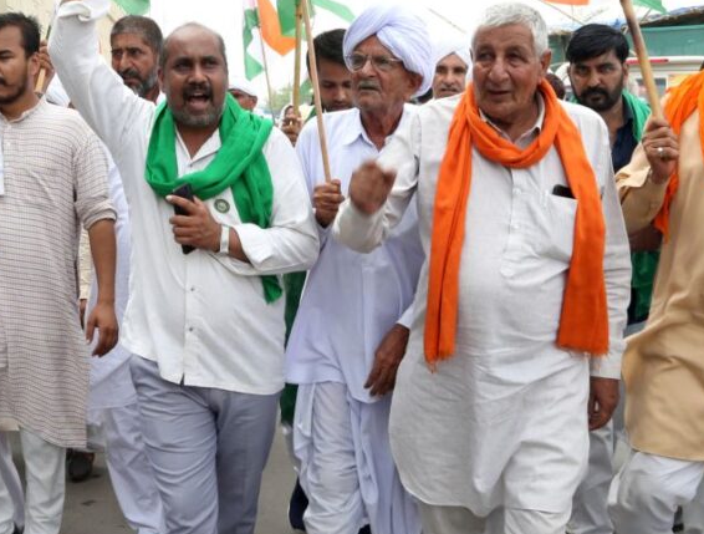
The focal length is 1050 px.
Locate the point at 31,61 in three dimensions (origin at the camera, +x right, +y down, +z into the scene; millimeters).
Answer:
(-1222, -782, 4009)

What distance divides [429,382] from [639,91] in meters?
11.0

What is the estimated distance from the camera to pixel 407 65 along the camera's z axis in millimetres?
3468

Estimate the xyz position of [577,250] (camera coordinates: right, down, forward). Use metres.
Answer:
(0.60, -0.04, 2.84)

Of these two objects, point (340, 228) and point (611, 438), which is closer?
point (340, 228)

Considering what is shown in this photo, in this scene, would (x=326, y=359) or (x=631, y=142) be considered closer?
(x=326, y=359)

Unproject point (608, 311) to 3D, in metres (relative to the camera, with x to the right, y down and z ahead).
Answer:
(0.72, 0.13, 2.98)

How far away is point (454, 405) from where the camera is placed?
297 centimetres

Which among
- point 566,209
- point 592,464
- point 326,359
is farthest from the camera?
point 592,464

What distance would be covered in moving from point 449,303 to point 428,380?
0.96 ft

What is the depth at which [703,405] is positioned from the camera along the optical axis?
3171 mm

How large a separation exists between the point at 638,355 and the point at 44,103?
7.83ft

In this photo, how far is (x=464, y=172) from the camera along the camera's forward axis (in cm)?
289

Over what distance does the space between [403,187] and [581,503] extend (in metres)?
1.77

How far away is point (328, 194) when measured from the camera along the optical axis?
325 cm

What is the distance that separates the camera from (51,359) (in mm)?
4022

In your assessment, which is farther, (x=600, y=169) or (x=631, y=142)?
(x=631, y=142)

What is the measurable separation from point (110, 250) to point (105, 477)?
2088 millimetres

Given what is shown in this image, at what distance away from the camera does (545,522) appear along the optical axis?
9.13 ft

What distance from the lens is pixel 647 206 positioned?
3.24 m

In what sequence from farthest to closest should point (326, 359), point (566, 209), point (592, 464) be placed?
1. point (592, 464)
2. point (326, 359)
3. point (566, 209)

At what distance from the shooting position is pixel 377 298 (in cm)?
341

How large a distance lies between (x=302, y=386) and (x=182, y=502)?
651 mm
